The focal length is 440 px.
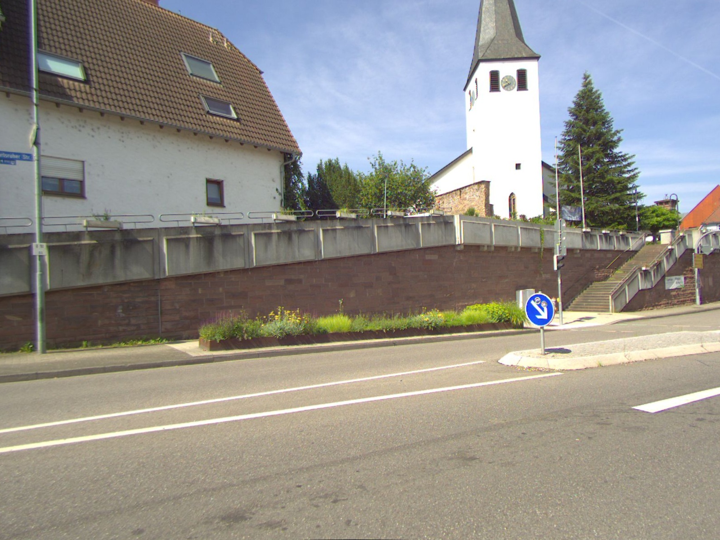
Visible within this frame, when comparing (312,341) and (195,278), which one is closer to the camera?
(312,341)

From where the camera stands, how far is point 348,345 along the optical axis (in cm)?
1131

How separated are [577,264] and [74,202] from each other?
27.1m

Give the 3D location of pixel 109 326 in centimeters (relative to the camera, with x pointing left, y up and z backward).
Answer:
(604, -132, -1061)

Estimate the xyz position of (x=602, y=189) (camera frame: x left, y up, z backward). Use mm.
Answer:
(-21093, 6732, -38631)

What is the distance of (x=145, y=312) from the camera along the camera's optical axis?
11.2 meters

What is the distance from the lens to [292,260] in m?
14.2

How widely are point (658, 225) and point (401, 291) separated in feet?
152

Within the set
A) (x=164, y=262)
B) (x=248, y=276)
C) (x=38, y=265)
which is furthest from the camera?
(x=248, y=276)

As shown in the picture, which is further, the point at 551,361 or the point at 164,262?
the point at 164,262

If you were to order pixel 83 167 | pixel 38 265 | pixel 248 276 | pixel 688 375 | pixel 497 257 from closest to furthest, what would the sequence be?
pixel 688 375 → pixel 38 265 → pixel 248 276 → pixel 83 167 → pixel 497 257

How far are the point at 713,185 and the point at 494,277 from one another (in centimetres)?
6749

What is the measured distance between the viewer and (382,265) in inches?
666

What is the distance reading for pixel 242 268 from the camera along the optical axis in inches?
515

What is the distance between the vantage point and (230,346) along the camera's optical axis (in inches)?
399

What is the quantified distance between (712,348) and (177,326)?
12.8 metres

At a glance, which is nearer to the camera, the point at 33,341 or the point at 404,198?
the point at 33,341

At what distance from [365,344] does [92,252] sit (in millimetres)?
6914

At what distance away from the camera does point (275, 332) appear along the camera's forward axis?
10.9 meters

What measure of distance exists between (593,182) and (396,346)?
34.3 metres

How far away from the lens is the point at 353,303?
1585 cm

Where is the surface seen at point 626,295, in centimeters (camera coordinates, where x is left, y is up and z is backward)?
(-1558, -143, -2599)

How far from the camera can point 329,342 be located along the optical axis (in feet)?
37.0
